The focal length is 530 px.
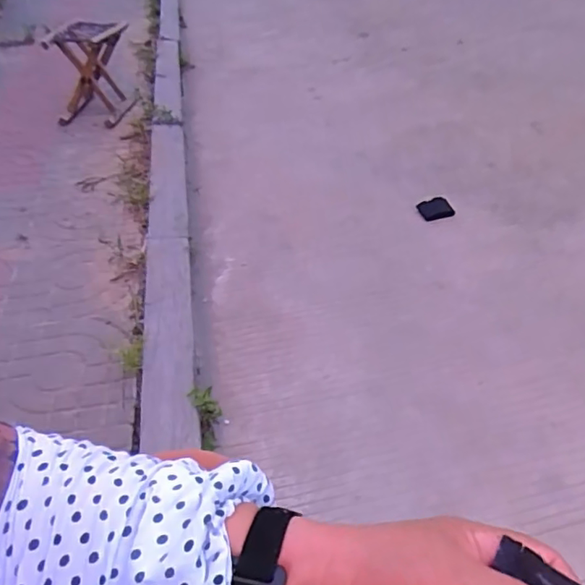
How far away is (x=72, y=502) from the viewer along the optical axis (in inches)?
11.22

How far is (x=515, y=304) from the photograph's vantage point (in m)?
1.309

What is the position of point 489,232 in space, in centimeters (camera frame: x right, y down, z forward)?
(56.8, -17.3, 153.6)

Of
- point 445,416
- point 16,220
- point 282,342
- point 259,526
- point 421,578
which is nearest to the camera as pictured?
point 421,578

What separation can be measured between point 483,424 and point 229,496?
92.0cm

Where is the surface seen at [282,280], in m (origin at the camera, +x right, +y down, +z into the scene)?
(-0.027, -0.033, 1.437)

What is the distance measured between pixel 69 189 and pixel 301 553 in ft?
5.205

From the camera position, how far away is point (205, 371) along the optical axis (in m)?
1.225

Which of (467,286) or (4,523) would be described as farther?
(467,286)

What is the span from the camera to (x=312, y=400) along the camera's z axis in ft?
3.683

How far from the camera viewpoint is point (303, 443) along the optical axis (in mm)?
1109

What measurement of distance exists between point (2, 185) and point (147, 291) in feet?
2.509

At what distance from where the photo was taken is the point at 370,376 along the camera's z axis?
114.5 cm

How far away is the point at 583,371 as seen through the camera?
1.152 metres

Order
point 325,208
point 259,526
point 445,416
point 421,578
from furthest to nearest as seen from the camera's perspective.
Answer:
point 325,208
point 445,416
point 259,526
point 421,578

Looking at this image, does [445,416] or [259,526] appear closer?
[259,526]

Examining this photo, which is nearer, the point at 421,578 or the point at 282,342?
the point at 421,578

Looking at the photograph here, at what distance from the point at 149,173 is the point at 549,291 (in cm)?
119.8

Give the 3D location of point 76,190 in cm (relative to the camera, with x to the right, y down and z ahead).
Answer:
(-65.7, -31.0, 162.2)

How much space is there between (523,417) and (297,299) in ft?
1.956

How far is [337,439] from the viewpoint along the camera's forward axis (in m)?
1.103

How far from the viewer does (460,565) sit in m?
0.261

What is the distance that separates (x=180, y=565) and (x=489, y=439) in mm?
948
